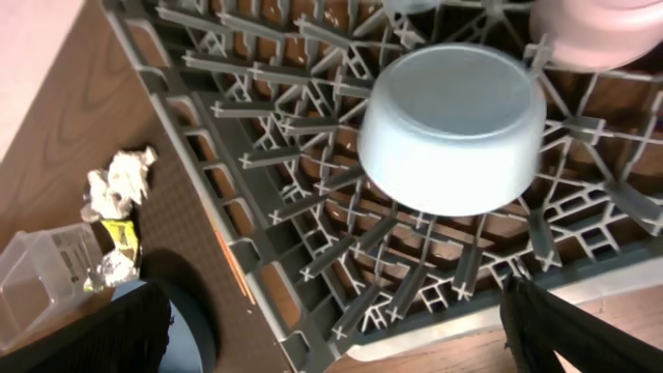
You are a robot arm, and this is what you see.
What's the left-right separation from the fingertips to the light blue cup, in cm?
right: 7 cm

